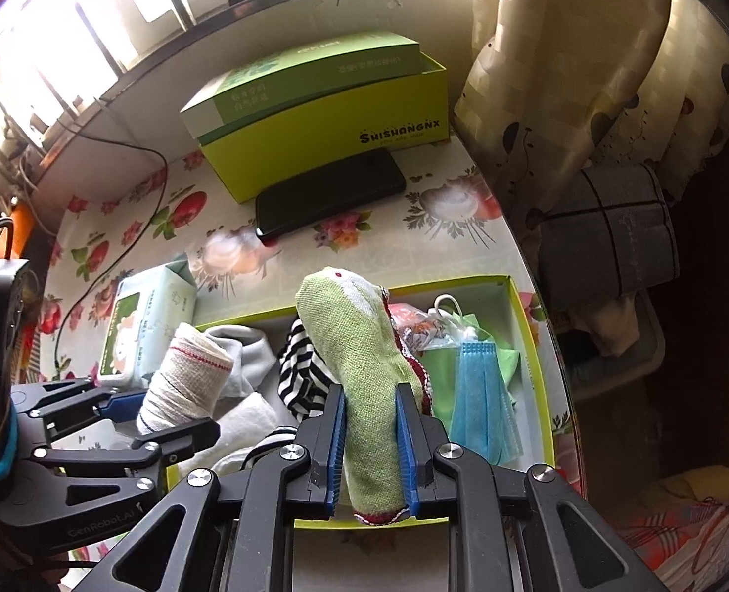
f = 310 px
**The surface at x=373, y=506 and the surface at x=358, y=399: distance?**
42 mm

**The surface at x=380, y=165 and the surface at x=497, y=333: distance?**
212 mm

**The surface at x=327, y=543 and the surface at x=519, y=82: distance?**
451 mm

**What is the distance between the camera and the surface at x=497, y=333?**
210 mm

